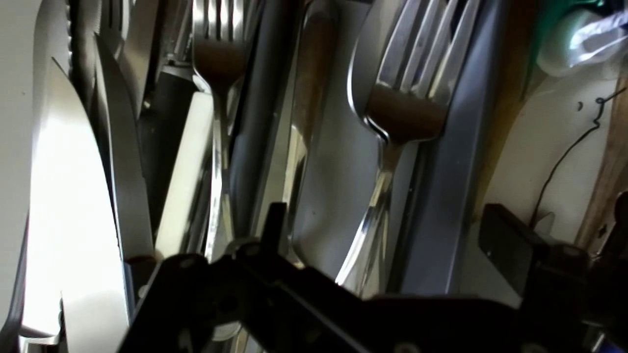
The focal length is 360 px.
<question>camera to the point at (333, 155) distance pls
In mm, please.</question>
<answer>about 208 mm</answer>
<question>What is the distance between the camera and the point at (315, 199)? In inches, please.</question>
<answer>about 8.2 in</answer>
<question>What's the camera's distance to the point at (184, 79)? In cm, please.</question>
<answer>about 19.5 cm</answer>
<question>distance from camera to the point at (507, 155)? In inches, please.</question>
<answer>about 8.4 in</answer>
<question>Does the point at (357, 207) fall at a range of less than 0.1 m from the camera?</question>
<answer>no</answer>
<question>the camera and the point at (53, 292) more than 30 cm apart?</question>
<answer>no</answer>
